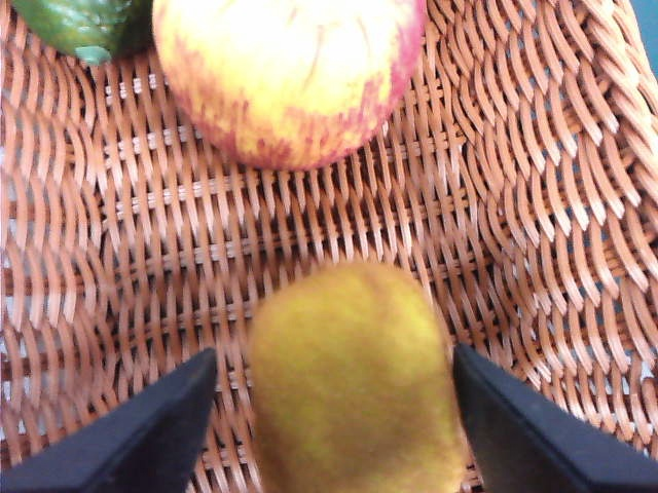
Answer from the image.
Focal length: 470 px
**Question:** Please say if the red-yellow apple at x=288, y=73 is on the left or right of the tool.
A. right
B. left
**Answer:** B.

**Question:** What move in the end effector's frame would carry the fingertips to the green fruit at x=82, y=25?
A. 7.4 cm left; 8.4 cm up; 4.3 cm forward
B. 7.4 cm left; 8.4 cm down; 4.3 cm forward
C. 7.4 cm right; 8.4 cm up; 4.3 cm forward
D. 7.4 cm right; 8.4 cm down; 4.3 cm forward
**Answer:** A.

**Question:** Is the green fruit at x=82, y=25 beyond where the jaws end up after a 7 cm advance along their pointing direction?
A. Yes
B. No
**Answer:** B.

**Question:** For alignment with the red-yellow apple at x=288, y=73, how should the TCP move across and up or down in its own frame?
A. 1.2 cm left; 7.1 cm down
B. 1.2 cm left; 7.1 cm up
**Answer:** B.

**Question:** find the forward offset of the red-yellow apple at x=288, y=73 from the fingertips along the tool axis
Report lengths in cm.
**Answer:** 0.6 cm

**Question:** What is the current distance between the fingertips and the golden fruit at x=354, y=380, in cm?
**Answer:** 1.9 cm

